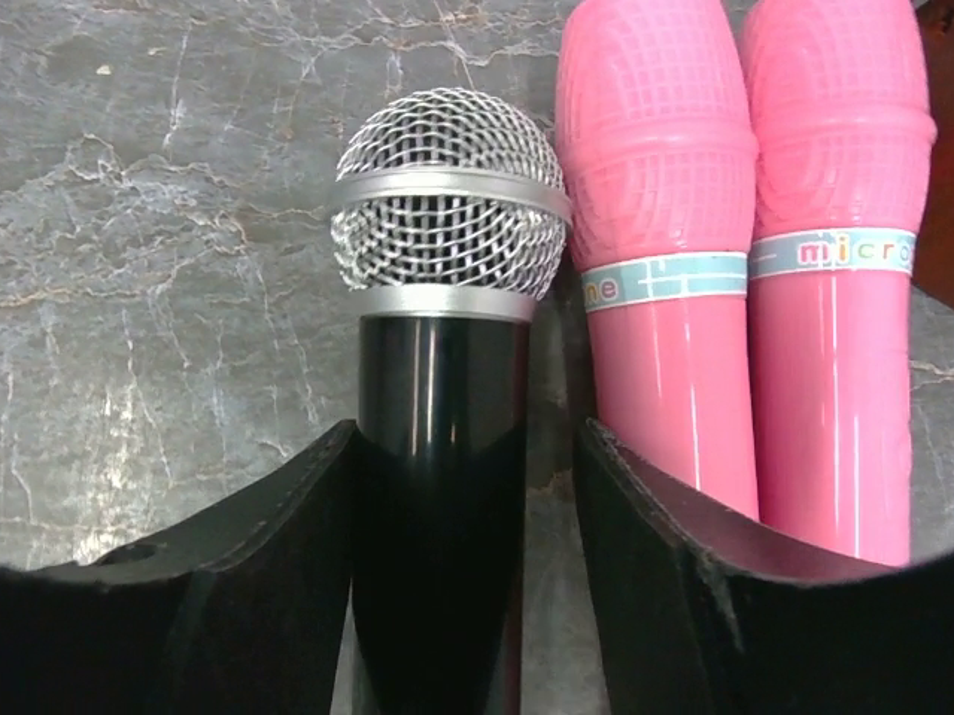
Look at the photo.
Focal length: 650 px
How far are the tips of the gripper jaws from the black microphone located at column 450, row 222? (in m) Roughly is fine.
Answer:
About 0.05 meters
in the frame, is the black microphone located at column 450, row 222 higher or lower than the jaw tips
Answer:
Higher
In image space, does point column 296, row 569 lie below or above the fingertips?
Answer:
Below
